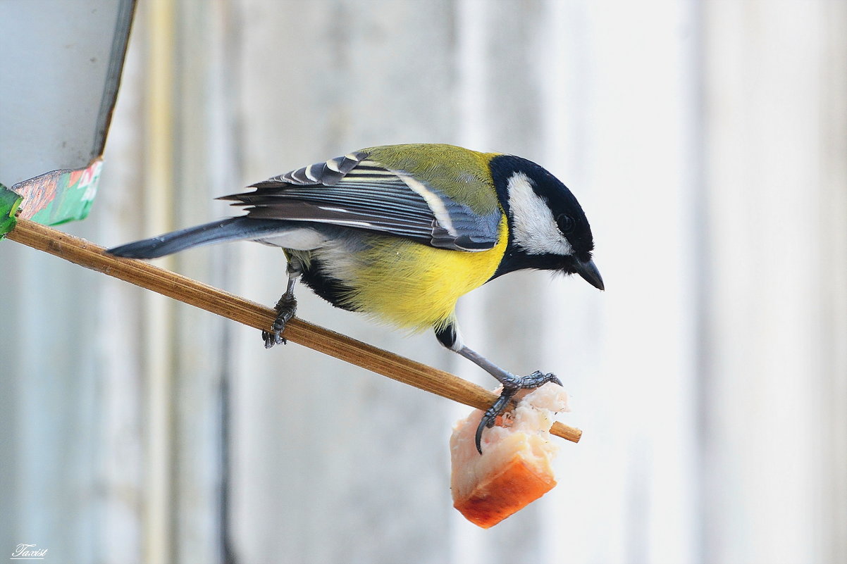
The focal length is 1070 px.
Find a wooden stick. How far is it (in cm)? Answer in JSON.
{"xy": [260, 316], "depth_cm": 27.5}
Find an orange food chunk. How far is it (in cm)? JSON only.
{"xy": [506, 459], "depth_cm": 28.1}
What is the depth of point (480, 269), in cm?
32.8
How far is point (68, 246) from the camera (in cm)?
24.7
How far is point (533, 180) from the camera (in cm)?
34.5
